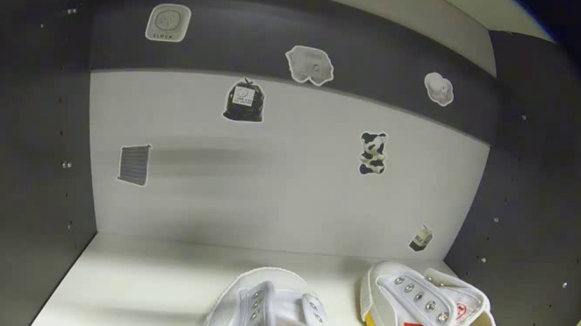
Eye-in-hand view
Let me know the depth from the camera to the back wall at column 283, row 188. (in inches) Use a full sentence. The estimated depth of the back wall at column 283, row 188 from the camera is 12.0 inches.
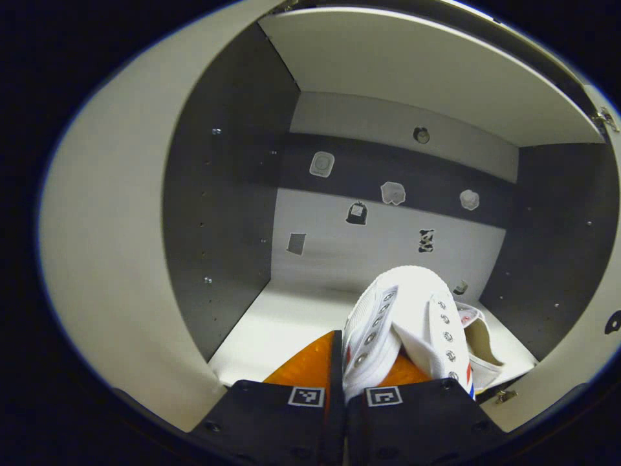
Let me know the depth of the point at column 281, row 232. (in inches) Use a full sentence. The estimated depth of the point at column 281, row 232 from the camera is 13.7 inches.
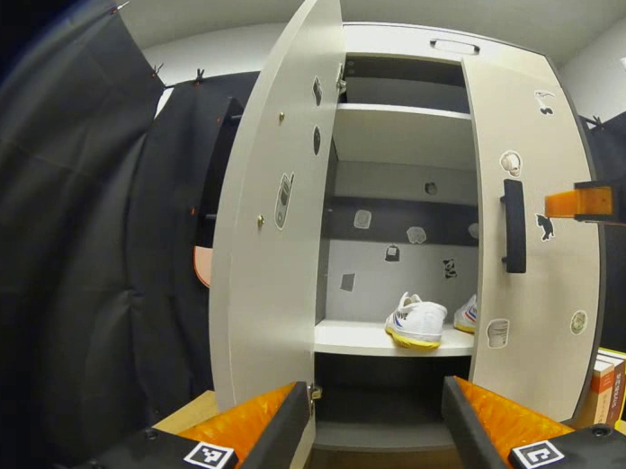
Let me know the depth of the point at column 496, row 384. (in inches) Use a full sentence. The estimated depth of the point at column 496, row 384 from the camera is 12.4 inches.
